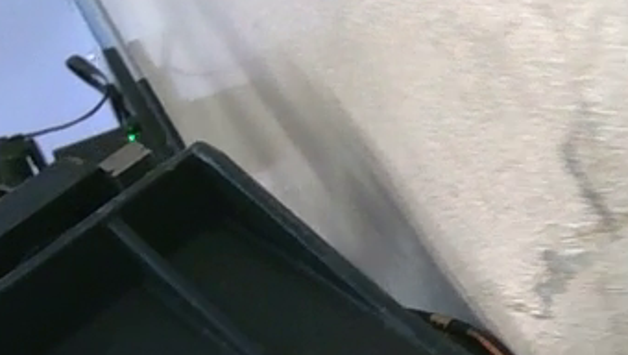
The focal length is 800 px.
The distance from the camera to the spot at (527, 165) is 4 inches.
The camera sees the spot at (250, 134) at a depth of 11 inches.
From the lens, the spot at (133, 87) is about 24 inches away.
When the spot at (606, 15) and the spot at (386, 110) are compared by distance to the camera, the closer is the spot at (606, 15).
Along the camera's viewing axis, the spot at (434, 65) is 5 inches out.
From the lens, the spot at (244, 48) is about 10 inches away.
